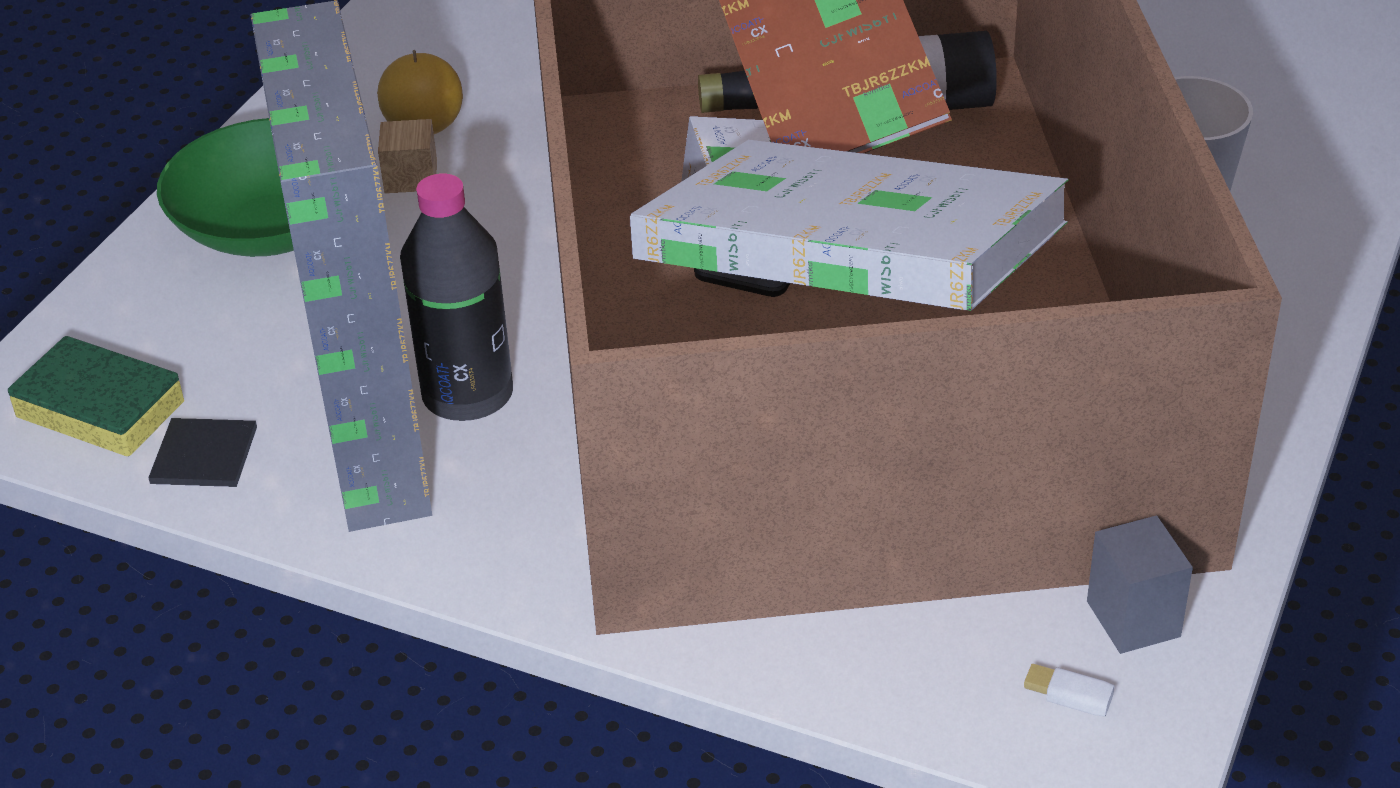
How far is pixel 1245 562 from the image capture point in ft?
4.549

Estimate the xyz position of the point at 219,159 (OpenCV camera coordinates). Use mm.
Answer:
(-372, -182, 1705)

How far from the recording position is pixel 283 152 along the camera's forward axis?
1265 mm

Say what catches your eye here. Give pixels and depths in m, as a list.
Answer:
- tile (203, 452): 1.485 m
- block (1138, 584): 1.295 m

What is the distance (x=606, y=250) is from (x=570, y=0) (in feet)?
0.747

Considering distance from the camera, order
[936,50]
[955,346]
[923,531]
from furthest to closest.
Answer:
[936,50] → [923,531] → [955,346]

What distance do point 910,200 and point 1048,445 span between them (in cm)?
17.6

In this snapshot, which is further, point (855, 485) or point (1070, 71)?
point (1070, 71)

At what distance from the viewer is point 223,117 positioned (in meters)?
2.965

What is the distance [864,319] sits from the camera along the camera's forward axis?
157.2 cm

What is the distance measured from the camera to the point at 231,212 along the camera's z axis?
5.544 feet

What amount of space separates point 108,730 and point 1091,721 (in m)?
1.203

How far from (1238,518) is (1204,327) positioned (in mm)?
163

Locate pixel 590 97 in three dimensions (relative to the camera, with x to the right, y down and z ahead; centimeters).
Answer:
(-8.9, -24.1, 179.4)

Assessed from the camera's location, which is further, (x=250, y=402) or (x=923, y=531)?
(x=250, y=402)

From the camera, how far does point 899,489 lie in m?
1.303

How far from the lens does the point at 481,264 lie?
1436mm

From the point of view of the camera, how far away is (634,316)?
158.3cm
